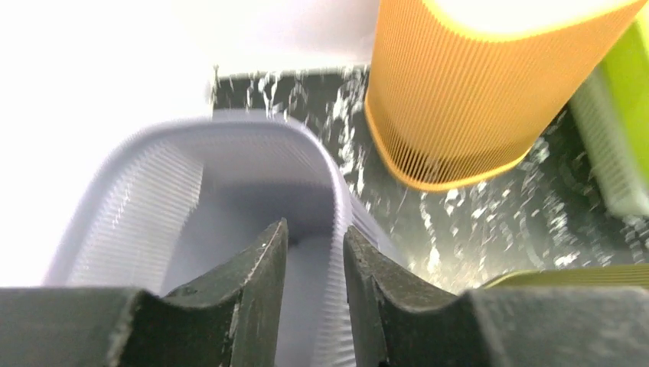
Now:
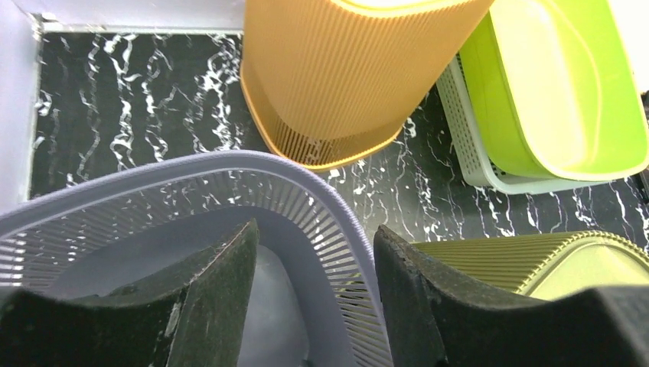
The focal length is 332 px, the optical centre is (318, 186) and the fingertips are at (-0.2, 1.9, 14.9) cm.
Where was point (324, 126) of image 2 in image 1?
[442, 142]
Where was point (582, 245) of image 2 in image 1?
out of view
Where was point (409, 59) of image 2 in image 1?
[538, 74]
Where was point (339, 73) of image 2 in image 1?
[453, 88]
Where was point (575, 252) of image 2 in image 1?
out of view
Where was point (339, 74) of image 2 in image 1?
[453, 89]
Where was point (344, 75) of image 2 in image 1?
[459, 90]
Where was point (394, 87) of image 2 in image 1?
[521, 103]
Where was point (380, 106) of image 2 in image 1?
[506, 123]
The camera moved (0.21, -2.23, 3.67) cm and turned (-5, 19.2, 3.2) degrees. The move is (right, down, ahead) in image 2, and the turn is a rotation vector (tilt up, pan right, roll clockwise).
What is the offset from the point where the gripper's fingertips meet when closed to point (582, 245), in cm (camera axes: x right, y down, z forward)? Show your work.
Match in image 1: out of view, so can't triangulate
Depth by eye ≈ 21.4 cm
Right of the camera ≈ 17.3 cm
Down from the camera ≈ 3.8 cm
From the fingertips = (right, down, depth) - fingertips = (17.3, 3.8, 21.4) - (-0.2, 1.9, 14.9) = (17.5, 1.9, 6.5) cm
Between the fingers? no
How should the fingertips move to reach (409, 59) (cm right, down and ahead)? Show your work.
Match in image 1: (538, 74)
Lens distortion: small
Corrected for the turn = (538, 74) rotated by (5, -19.2, -3.2) degrees = (401, 51)
Parallax in x = 401 - 409 = -8 px, too small to triangulate
Depth by eye ≈ 30.2 cm
Right of the camera ≈ 8.4 cm
Down from the camera ≈ -11.7 cm
From the fingertips = (right, down, depth) - fingertips = (8.4, -11.7, 30.2) - (-0.2, 1.9, 14.9) = (8.6, -13.6, 15.3) cm
Between the fingers? no
